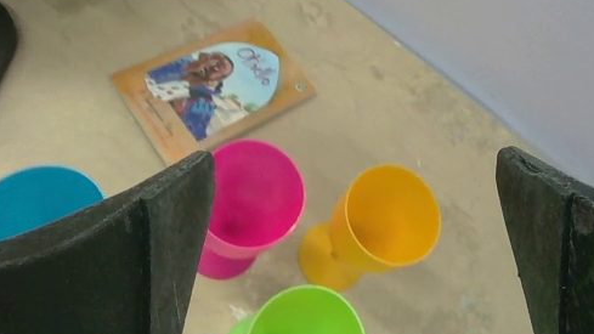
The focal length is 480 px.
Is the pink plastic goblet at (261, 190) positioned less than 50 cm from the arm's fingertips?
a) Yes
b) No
a
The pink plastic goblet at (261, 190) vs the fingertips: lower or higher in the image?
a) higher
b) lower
b
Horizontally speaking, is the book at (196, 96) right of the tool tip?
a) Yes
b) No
b
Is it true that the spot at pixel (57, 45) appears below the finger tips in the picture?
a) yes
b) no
b
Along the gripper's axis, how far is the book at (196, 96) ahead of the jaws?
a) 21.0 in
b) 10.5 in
b
